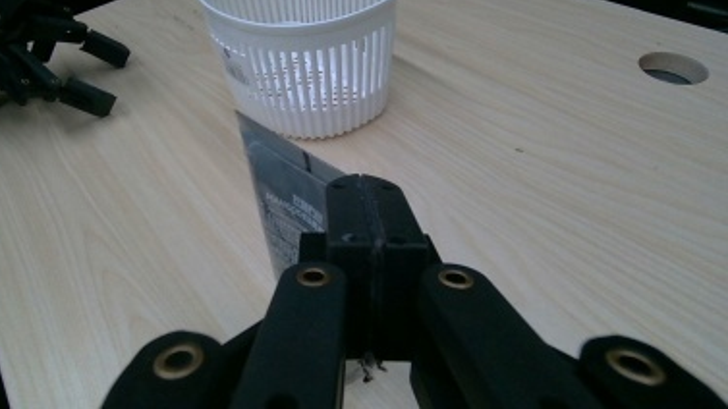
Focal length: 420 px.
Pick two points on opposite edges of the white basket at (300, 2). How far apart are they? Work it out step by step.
Physical size ~ 12.4 cm
Opposite edges: (215, 42), (391, 42)
Size in pixels = 391 - 215 = 176 px
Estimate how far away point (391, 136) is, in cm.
32.9
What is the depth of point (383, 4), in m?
0.27
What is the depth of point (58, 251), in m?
0.28
